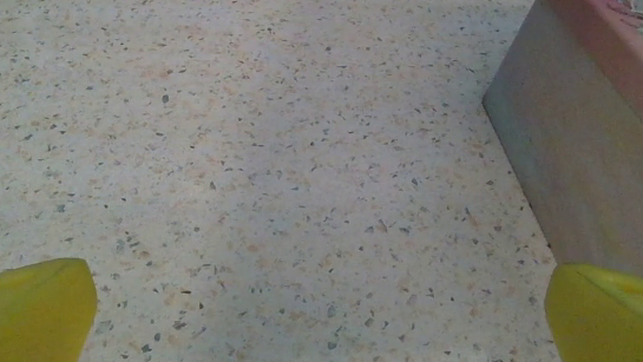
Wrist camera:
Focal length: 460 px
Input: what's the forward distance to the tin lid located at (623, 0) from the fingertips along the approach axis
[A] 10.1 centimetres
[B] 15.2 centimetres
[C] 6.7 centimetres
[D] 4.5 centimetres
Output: A
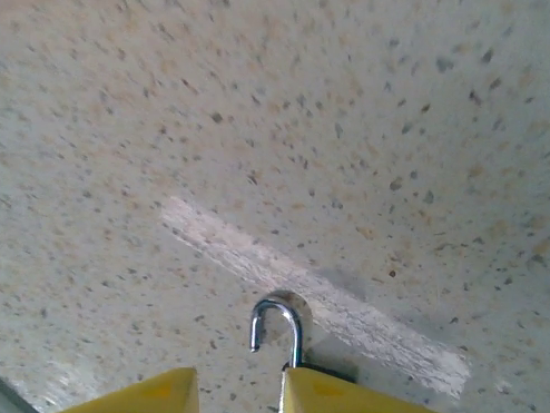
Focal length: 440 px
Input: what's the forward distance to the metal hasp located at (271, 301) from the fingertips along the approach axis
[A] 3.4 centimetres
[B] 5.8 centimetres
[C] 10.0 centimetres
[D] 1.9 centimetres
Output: B
